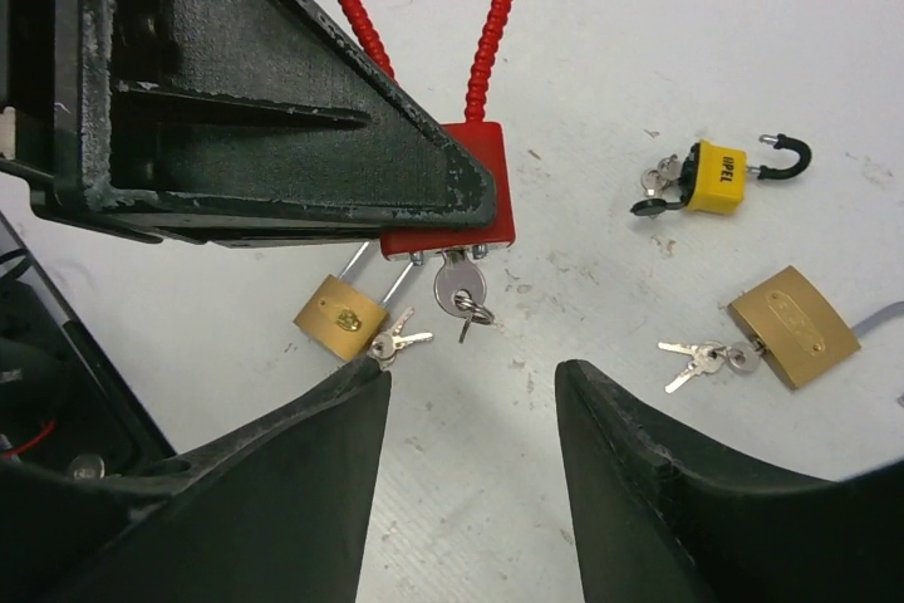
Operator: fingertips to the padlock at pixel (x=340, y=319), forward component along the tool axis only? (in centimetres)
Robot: 15.9 centimetres
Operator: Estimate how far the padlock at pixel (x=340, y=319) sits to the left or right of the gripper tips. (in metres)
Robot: left: 0.096 metres
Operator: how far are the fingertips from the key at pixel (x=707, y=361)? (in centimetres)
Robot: 26.1 centimetres
